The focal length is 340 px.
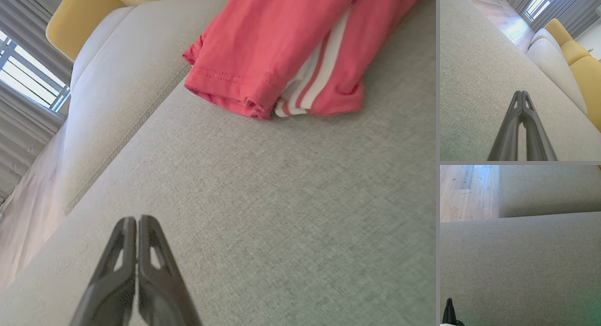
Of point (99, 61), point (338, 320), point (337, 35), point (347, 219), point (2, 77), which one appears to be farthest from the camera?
point (2, 77)

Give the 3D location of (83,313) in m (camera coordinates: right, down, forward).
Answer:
(-0.027, 0.031, 0.061)

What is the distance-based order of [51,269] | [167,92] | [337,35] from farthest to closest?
[167,92] → [51,269] → [337,35]

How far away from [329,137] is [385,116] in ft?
0.09

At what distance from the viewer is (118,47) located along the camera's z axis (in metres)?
1.05

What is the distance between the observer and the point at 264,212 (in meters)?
0.20

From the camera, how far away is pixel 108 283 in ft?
0.23

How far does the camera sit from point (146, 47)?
2.504ft

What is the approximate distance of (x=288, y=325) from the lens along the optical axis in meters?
0.15

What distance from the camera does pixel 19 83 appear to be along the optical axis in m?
3.39

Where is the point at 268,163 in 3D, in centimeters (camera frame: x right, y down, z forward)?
(3.0, 0.1, 21.8)

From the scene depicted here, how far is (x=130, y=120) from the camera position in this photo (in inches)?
23.91

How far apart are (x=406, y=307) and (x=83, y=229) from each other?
0.974 ft

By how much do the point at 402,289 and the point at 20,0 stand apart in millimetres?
3808

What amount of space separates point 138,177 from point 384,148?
0.691ft

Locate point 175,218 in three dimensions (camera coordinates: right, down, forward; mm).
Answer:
(-30, 40, 241)

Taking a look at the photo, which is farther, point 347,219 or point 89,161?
point 89,161

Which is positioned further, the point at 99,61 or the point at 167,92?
the point at 99,61

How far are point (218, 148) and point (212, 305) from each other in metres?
0.12

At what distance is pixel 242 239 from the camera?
0.638 ft

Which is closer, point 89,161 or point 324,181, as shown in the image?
point 324,181

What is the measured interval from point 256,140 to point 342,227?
0.294 feet

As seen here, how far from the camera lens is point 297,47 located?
20.6 cm
